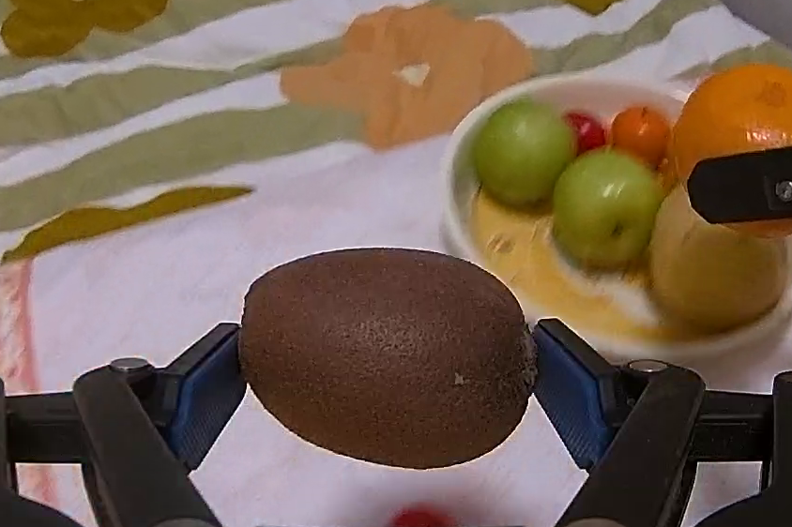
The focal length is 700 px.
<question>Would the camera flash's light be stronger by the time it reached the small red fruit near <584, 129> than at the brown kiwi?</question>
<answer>no</answer>
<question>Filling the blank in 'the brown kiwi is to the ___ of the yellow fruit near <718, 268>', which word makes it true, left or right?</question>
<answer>left</answer>
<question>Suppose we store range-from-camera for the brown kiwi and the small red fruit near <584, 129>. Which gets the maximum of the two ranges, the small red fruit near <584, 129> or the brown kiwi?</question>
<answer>the small red fruit</answer>
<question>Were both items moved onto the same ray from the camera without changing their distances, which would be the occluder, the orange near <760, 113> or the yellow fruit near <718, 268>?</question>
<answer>the orange</answer>
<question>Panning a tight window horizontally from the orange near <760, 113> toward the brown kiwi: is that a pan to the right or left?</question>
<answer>left</answer>
